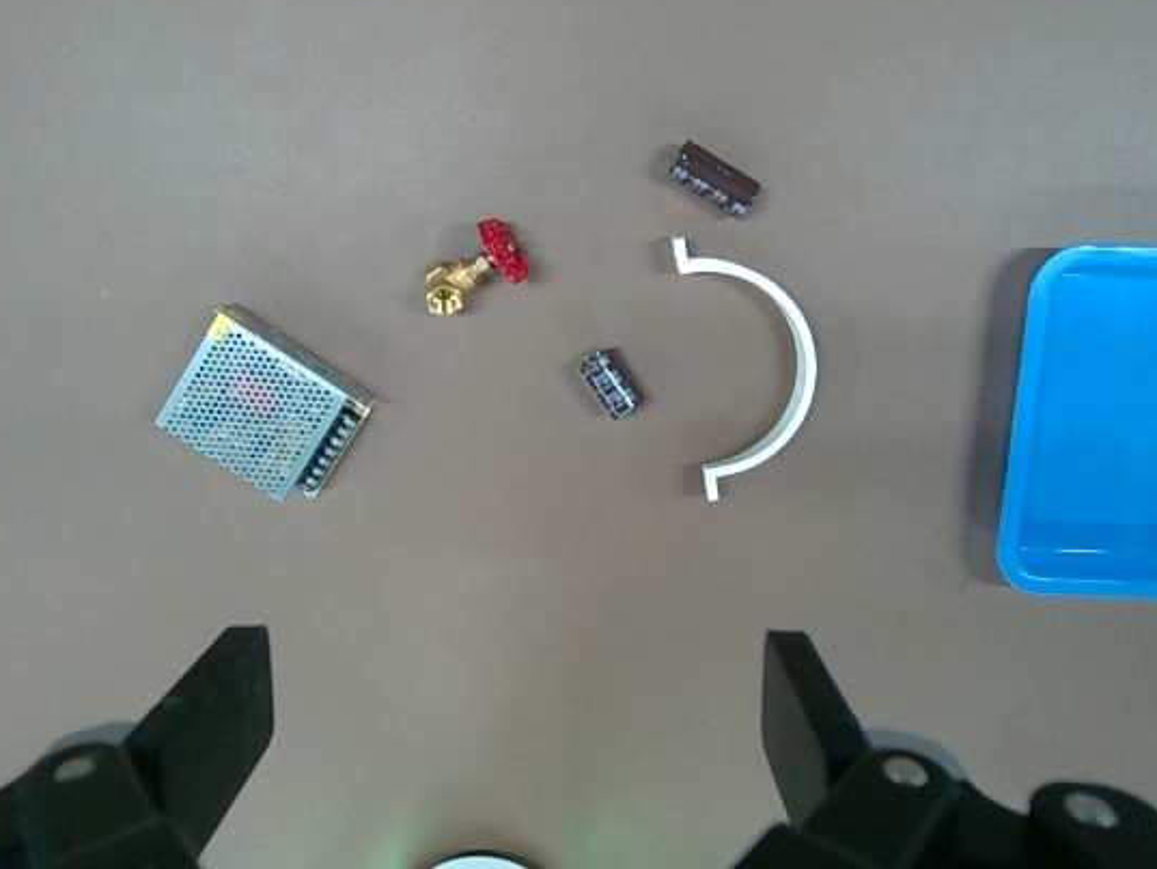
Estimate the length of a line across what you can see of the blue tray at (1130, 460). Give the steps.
Actual size: about 26.1 cm
Opposite edges: (1124, 249), (1124, 596)
Apparent size = 596 - 249 = 347 px
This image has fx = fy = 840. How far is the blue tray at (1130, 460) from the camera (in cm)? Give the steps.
Depth = focal length * actual size / apparent size = 840 * 26.1 / 347 = 63.2 cm
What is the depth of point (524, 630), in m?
0.669
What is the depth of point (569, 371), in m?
0.632
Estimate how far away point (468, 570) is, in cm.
66.0
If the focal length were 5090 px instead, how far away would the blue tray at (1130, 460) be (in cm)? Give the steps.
Depth = focal length * actual size / apparent size = 5090 * 26.1 / 347 = 382.9 cm
